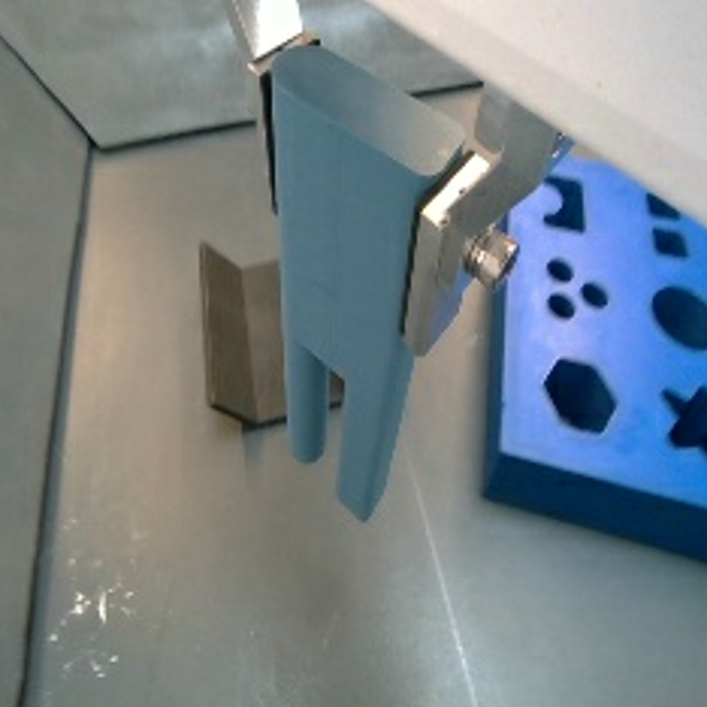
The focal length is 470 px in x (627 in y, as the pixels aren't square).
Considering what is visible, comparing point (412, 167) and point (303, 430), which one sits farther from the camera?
point (303, 430)

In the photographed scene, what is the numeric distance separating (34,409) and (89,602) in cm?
11.4

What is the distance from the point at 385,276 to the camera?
0.131m

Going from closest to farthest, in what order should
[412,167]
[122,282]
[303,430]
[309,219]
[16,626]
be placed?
1. [412,167]
2. [309,219]
3. [303,430]
4. [16,626]
5. [122,282]

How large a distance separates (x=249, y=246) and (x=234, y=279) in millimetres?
48

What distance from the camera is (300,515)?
0.315 metres

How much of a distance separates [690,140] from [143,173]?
50.1cm

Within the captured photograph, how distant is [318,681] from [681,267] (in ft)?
1.080

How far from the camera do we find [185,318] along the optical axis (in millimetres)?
388

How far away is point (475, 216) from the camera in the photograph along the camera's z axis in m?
0.105

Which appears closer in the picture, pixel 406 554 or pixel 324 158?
pixel 324 158

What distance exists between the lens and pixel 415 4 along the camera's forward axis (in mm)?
79

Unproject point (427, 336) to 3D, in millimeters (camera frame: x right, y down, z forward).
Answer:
(21, -4, 133)

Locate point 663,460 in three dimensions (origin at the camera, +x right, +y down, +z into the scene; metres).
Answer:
(0.179, 0.047, 0.280)

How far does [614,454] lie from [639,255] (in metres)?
0.136

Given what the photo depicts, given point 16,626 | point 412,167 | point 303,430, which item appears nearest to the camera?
point 412,167

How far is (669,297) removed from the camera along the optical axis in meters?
0.347

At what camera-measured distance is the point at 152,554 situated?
30.0cm

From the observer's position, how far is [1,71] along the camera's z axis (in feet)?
1.410

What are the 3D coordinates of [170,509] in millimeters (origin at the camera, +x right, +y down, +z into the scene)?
(-124, 79, 314)

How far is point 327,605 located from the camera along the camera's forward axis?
289 mm

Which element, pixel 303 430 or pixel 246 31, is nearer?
pixel 246 31
